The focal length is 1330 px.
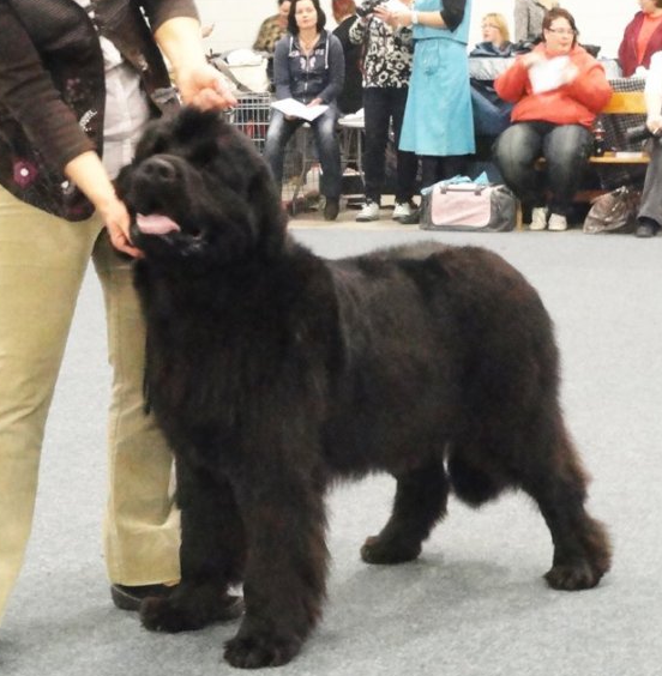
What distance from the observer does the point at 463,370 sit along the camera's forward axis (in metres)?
2.81

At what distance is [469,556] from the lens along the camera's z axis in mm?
3100

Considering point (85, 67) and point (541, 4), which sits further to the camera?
point (541, 4)

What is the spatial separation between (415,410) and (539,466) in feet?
1.19

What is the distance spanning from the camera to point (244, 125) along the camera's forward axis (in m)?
9.71

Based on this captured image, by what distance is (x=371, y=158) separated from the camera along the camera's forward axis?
9228 millimetres

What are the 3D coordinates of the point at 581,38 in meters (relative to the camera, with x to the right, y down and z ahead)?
(2.23, -2.67, 11.87)

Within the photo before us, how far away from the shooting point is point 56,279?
249 cm

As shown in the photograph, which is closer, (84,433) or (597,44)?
(84,433)

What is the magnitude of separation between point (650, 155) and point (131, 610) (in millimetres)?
6392

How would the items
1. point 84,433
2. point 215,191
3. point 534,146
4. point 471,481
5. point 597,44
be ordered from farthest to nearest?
point 597,44 → point 534,146 → point 84,433 → point 471,481 → point 215,191

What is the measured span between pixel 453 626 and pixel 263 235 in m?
0.91

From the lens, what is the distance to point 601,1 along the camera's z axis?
465 inches

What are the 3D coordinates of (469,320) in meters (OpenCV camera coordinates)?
(0.29, -0.04, 2.80)

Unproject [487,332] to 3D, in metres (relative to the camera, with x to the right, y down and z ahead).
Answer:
(0.33, -0.01, 2.81)

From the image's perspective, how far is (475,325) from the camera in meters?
2.80

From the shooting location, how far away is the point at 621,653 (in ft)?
8.12

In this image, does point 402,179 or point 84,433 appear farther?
point 402,179

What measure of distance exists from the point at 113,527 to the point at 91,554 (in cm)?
34

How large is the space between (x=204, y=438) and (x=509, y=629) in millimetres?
727

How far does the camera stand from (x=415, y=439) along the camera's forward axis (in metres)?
2.73

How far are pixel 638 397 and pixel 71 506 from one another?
2.00 metres

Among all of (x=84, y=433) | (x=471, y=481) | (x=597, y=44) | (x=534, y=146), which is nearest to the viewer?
(x=471, y=481)
